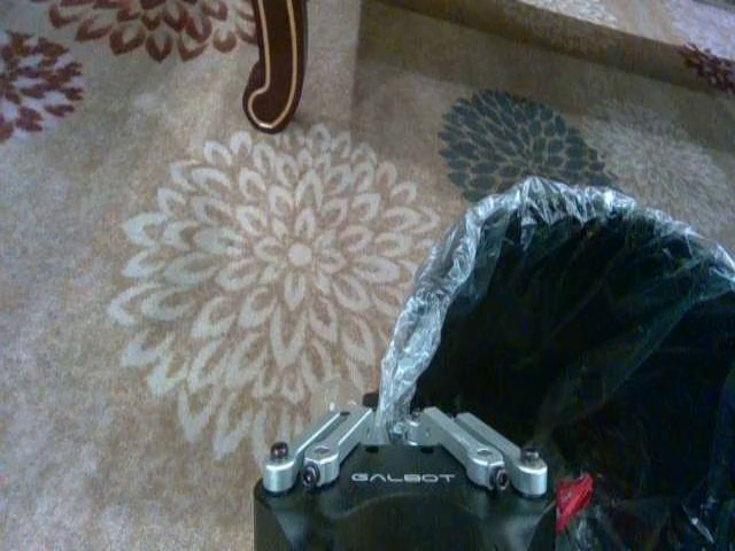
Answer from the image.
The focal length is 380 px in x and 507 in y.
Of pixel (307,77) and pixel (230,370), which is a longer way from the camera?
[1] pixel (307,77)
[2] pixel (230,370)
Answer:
1
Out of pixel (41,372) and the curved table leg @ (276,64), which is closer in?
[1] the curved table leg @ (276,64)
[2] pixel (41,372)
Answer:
2
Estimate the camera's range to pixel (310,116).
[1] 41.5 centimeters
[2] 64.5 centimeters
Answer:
2
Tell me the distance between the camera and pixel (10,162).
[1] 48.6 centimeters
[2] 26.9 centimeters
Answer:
1
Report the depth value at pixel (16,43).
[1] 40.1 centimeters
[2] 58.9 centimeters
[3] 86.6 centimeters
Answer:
2
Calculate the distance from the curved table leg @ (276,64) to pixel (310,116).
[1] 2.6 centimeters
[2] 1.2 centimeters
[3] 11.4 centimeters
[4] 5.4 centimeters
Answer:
3
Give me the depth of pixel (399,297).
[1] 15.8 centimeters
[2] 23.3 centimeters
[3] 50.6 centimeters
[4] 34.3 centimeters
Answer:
3
